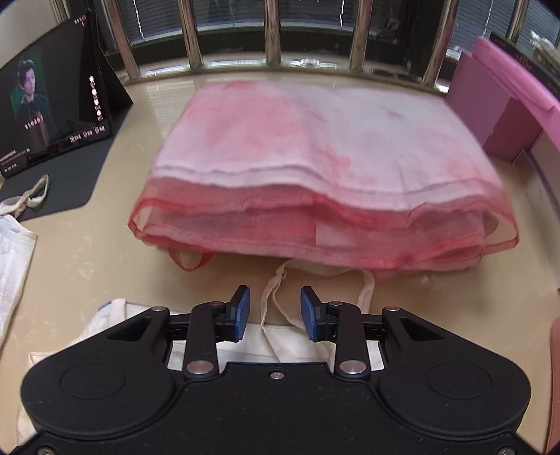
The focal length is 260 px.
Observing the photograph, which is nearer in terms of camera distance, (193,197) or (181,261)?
(193,197)

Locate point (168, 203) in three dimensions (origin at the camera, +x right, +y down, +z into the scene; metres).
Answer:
(-0.064, -0.014, 0.147)

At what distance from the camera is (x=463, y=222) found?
128 mm

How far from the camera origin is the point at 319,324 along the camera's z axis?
0.288ft

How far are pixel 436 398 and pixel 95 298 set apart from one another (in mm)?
230

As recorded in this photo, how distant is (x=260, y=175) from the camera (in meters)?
0.155

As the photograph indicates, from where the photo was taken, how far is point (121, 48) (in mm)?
313

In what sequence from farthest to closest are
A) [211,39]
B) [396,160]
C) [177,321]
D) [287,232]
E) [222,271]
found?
[211,39], [222,271], [396,160], [287,232], [177,321]

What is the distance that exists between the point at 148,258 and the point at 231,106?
0.141 meters

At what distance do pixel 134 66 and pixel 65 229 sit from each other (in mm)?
331

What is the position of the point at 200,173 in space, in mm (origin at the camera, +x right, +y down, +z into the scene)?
(-47, -34, 157)

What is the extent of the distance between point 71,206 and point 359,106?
12.34 inches

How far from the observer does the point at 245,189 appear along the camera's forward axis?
151 millimetres

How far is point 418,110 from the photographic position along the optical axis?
0.193 metres

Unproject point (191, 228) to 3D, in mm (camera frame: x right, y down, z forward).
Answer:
(-48, 1, 145)

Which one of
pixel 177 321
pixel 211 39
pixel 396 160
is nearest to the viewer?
pixel 177 321

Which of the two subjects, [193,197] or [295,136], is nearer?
[193,197]

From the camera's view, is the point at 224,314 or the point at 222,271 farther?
the point at 222,271

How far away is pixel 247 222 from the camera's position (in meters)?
0.147

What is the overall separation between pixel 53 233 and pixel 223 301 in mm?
217

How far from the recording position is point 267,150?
167 millimetres

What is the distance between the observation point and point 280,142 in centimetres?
17.0

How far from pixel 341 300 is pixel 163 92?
0.380 metres
